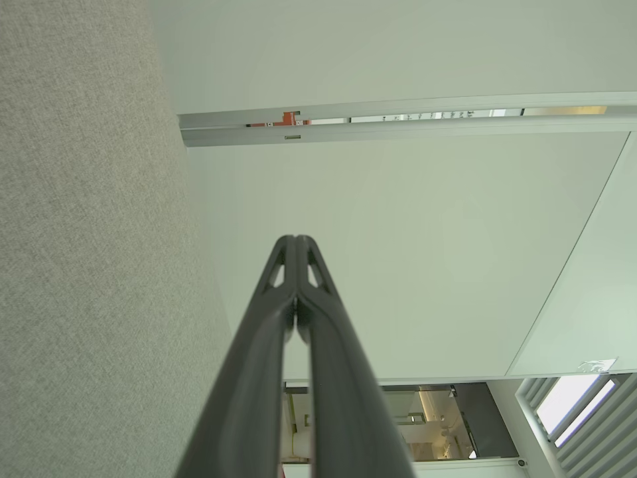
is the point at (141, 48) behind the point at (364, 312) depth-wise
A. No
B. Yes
A
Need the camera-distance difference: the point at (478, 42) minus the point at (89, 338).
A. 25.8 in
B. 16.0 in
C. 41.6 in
B
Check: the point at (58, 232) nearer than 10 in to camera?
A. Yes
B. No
A
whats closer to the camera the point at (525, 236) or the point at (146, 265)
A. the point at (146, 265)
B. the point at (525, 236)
A
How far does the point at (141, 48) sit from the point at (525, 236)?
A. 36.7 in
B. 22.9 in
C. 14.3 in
A
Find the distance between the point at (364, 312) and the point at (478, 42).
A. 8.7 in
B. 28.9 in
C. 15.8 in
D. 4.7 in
B
